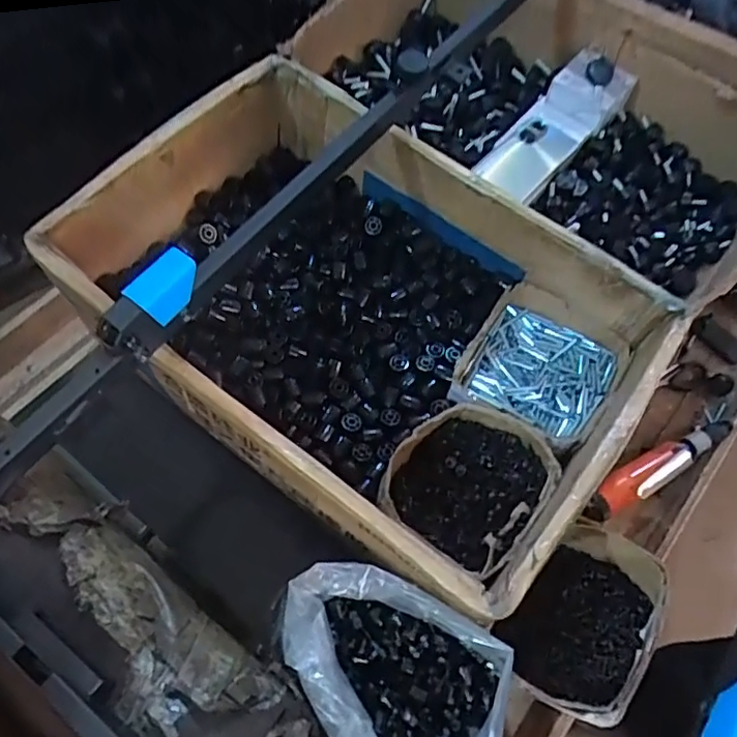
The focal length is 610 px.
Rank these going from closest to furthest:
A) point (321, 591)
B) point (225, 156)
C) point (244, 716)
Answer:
point (244, 716) → point (321, 591) → point (225, 156)

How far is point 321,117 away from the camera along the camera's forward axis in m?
0.714

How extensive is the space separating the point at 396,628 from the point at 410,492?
0.519ft

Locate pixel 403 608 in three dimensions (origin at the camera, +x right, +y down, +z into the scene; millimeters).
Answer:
(26, 183, 462)

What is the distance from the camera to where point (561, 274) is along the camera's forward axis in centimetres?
62.8

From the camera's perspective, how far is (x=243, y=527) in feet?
2.242

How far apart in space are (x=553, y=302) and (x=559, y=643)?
349 millimetres

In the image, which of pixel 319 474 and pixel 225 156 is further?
pixel 225 156

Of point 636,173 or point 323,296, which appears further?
point 636,173

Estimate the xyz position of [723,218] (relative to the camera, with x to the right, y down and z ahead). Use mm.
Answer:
(438, -185, 749)

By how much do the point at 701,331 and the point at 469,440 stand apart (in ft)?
1.278

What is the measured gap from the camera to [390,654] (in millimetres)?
472

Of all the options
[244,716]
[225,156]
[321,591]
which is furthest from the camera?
[225,156]

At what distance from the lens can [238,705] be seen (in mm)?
400

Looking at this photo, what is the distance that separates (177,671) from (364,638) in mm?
142

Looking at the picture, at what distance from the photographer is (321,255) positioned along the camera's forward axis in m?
0.723

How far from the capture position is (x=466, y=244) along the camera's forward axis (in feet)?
2.276

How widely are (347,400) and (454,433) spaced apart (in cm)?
11.9

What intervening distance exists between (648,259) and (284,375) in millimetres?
473

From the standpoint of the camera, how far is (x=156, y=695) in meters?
0.392

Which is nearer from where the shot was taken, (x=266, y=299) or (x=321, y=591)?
(x=321, y=591)

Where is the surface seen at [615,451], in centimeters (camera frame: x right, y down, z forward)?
(20.3, 6.8, 49.7)

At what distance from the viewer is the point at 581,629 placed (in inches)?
23.32
